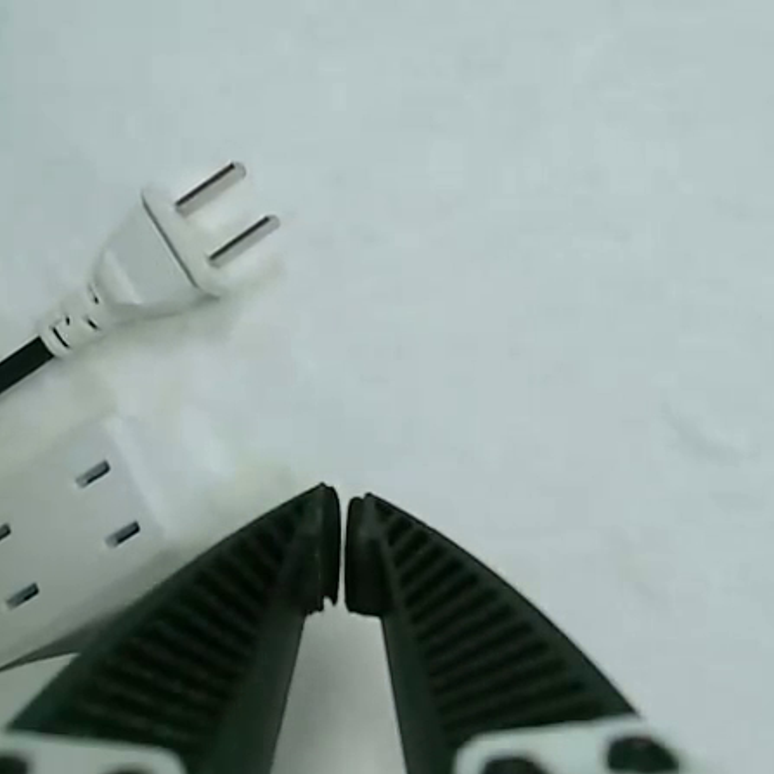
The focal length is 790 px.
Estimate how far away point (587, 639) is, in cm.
14.9
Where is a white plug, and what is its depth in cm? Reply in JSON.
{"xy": [160, 264], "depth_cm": 15.4}
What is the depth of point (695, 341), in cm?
15.3
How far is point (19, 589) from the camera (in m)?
0.14
